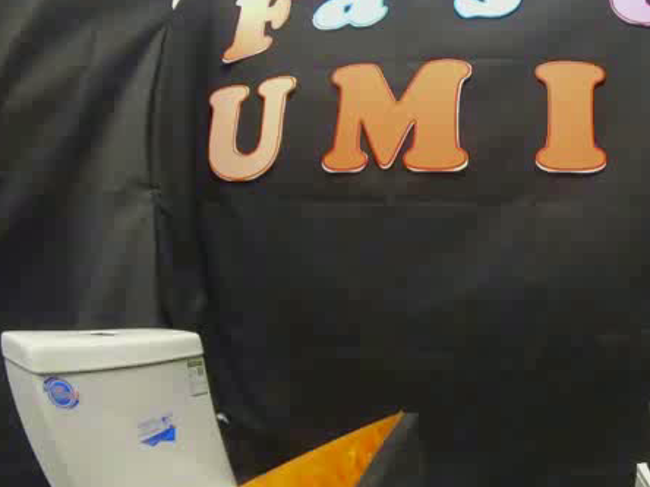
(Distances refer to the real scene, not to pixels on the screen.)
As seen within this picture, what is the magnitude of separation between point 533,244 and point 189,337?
81.0 cm

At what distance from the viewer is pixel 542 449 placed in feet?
3.381

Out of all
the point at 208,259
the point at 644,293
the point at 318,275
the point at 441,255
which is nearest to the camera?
the point at 644,293

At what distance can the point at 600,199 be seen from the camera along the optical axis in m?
0.998

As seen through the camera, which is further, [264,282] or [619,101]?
[264,282]

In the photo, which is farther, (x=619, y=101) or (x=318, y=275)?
(x=318, y=275)

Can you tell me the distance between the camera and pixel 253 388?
4.839 feet

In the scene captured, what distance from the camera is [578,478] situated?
0.981m

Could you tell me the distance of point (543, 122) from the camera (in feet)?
3.533

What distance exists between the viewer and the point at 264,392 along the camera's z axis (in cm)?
145.2

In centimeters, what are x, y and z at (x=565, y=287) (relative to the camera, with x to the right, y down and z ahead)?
(56.1, 12.6, 102.5)

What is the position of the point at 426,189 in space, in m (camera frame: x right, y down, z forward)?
(0.259, -0.159, 1.206)

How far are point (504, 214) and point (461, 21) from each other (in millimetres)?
671

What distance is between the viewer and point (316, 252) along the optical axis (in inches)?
53.01

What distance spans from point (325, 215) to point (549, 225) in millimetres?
606

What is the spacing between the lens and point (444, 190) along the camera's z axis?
118.4cm

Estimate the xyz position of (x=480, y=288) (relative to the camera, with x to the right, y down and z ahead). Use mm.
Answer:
(376, 129, 1122)

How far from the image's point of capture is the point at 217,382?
5.102 feet

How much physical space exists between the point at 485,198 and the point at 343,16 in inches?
33.27

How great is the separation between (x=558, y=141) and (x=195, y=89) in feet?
4.240

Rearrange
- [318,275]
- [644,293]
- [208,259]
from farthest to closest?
[208,259] > [318,275] > [644,293]

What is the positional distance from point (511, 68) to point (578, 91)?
20.0cm

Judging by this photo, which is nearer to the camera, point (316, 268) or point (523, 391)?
point (523, 391)
